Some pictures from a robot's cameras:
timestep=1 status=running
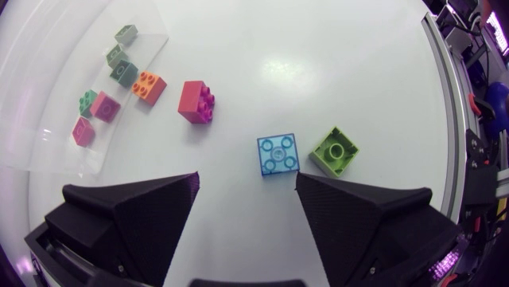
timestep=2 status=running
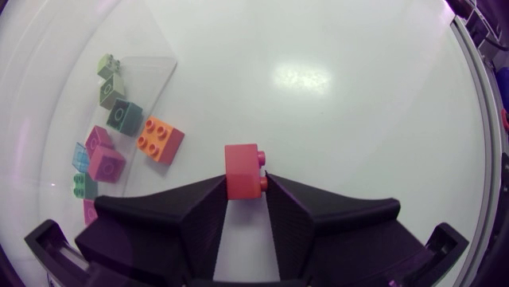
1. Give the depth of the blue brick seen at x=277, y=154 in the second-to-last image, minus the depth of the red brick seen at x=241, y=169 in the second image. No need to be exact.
5 cm
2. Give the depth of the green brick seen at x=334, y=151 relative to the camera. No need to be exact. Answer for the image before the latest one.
about 14 cm
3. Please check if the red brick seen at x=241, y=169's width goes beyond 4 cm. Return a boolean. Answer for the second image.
false
